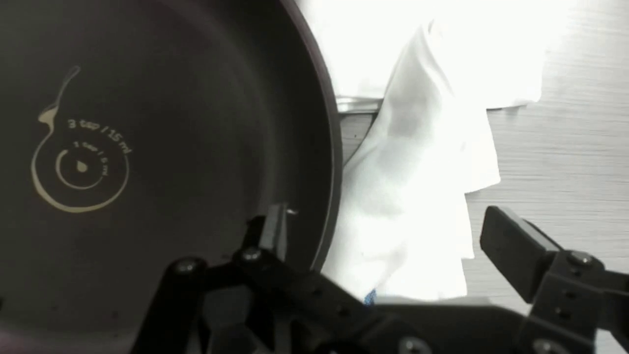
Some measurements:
depth of the towel near (413,162)
Give it in millimetres. Number only.
243
depth of the spot at pixel (194,121)
Give it in millimetres. Number only.
247
depth of the spot at pixel (63,252)
Give it in millimetres. Number only.
240
depth of the spot at pixel (81,311)
Give it in millimetres. Number only.
246
depth of the spot at pixel (381,97)
Give it in millimetres. Number only.
251
depth of the spot at pixel (444,290)
Give it in millimetres. Number only.
269
The spot at pixel (236,286) closer than 200 mm to the lens?
yes
